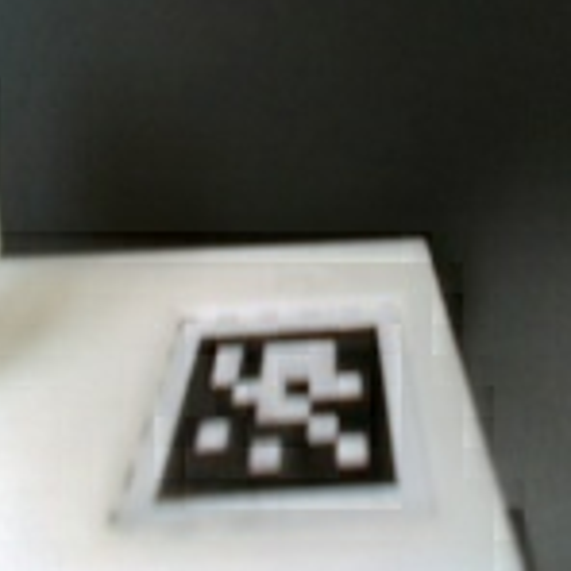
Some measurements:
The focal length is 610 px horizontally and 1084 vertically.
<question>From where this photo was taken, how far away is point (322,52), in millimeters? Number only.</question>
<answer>86</answer>
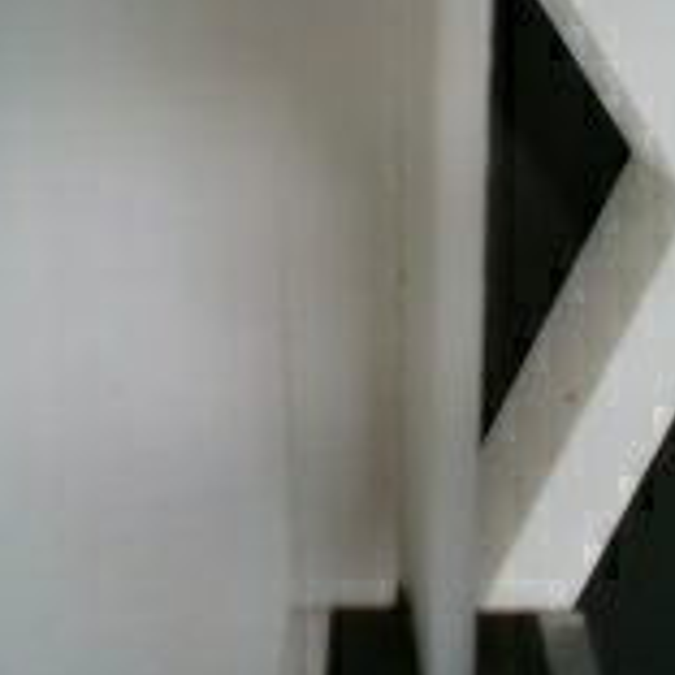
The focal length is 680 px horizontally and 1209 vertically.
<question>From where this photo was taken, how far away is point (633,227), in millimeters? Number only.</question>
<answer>175</answer>
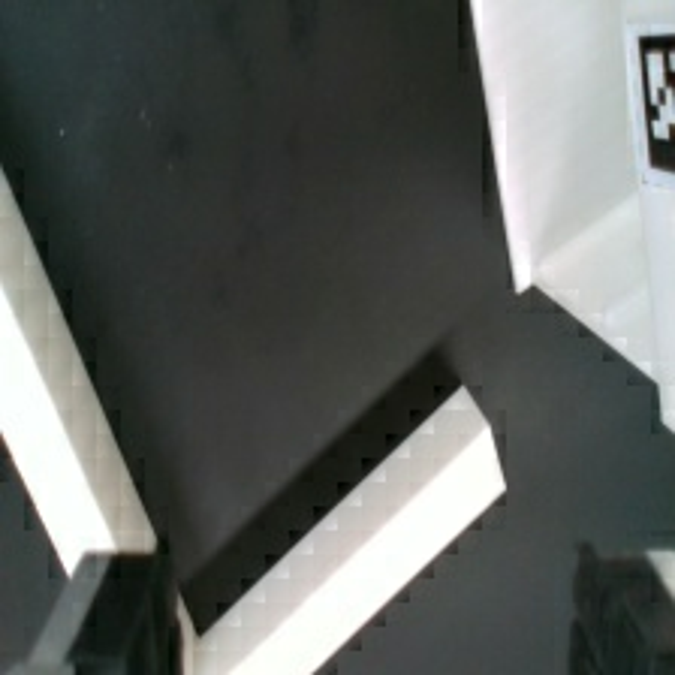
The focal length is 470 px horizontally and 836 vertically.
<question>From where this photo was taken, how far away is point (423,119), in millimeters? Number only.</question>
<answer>217</answer>
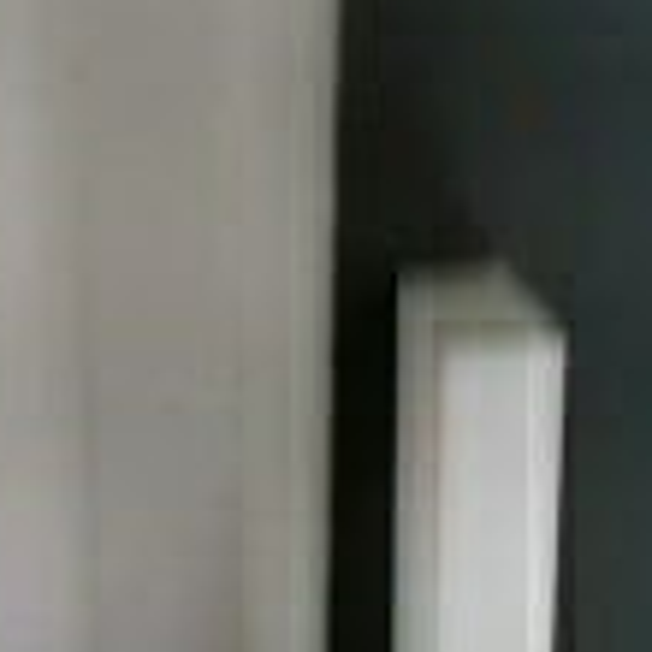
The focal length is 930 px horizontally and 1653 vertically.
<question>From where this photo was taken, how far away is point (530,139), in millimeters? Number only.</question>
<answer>190</answer>
